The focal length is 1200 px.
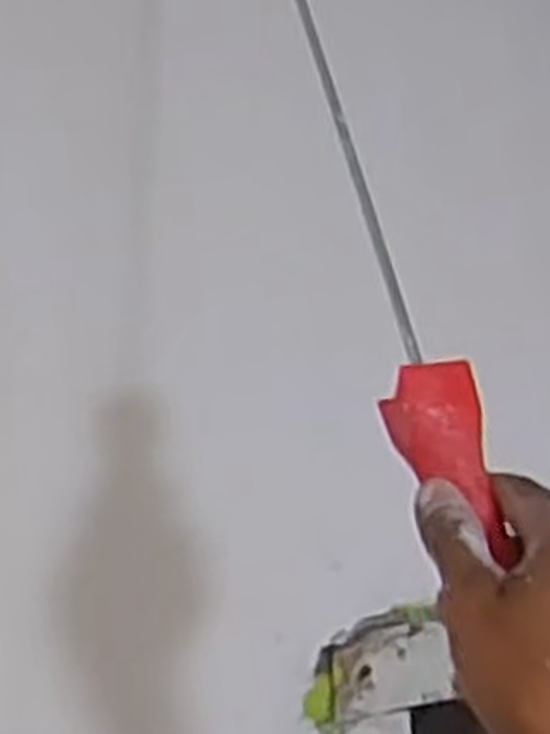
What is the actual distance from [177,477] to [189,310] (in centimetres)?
11.1

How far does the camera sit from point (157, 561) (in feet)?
2.71

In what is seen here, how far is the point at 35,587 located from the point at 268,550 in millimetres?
156

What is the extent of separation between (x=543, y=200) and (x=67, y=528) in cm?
43.5

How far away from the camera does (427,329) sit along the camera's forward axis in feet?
3.10

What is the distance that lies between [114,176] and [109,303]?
8.3 cm

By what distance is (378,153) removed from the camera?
2.957 feet

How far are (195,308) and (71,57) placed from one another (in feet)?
0.61

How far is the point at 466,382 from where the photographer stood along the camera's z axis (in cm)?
48.3

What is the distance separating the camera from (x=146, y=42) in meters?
0.79

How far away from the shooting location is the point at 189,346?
81.0 centimetres

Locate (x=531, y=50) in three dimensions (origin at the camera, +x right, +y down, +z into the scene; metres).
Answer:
(0.202, -0.248, 0.919)

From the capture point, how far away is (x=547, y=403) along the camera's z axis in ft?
3.11

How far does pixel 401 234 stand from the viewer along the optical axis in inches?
36.02

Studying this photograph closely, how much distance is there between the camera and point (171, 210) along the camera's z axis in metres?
0.80

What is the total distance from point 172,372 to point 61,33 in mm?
236

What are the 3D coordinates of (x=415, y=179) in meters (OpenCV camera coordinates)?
(0.107, -0.143, 0.908)

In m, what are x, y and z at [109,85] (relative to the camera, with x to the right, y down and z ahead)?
(-0.111, -0.187, 0.782)
